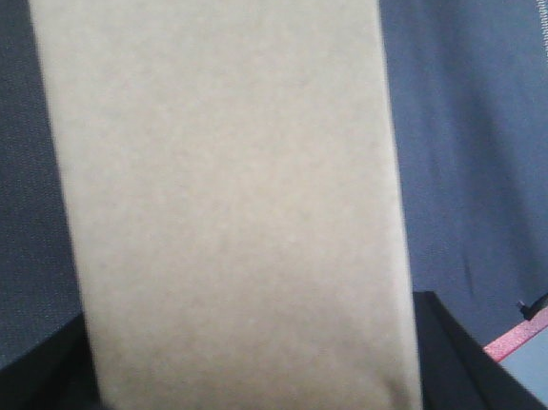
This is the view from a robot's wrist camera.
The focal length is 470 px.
Query: Judging from the image, how far is the package at x=227, y=210 from the surface at x=419, y=294?
1: 0.047 m 2: 0.096 m
Result: 1
Query: Is the package at x=227, y=210 set back farther from the camera than the surface at x=419, y=294?
1: No 2: Yes
Result: 1
Query: what's the real distance the surface at x=356, y=82 to the surface at x=130, y=193
1: 0.026 m 2: 0.017 m 3: 0.041 m 4: 0.011 m
Result: 3
Query: I want to know how far the surface at x=32, y=12 is from the camera.
1: 0.075 m 2: 0.116 m 3: 0.179 m
Result: 1
Query: how far is it the surface at x=281, y=100 to the surface at x=542, y=116
1: 0.373 m 2: 0.628 m
Result: 2
